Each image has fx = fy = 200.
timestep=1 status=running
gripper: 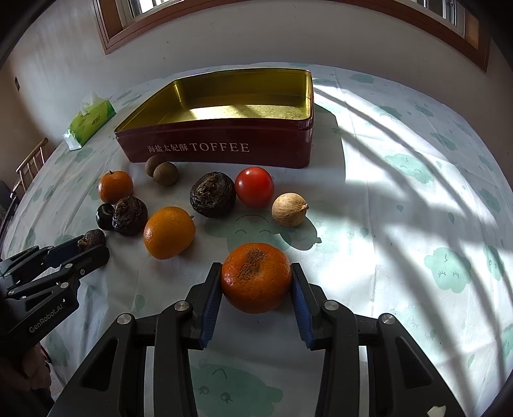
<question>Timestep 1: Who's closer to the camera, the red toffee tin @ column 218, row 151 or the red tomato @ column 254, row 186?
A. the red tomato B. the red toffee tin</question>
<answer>A</answer>
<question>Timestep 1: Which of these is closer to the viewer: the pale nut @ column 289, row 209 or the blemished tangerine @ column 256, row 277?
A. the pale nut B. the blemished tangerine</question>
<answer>B</answer>
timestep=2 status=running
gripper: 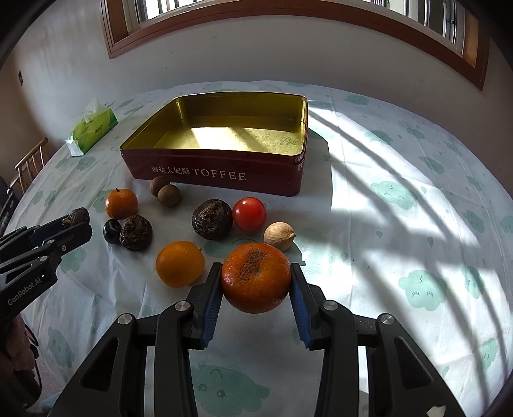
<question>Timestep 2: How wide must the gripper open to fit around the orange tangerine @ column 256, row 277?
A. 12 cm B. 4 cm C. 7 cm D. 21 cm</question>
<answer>B</answer>
